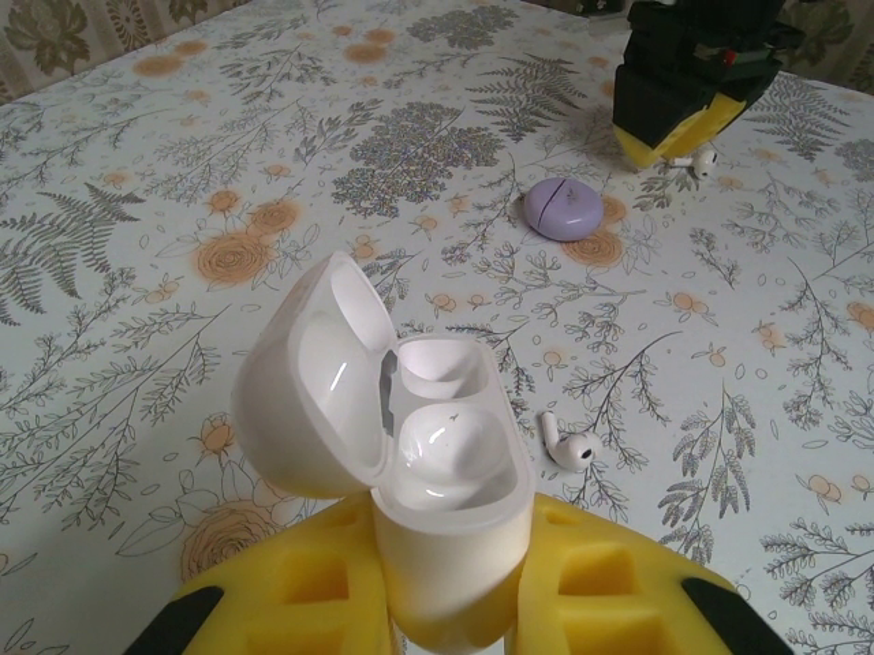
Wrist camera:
the depth move for the white charging case at x=451, y=478 to reach the flat round purple disc, relative to the camera, is farther
In this shot, the vertical image direction of the flat round purple disc with respect to the white charging case at x=451, y=478 is up.
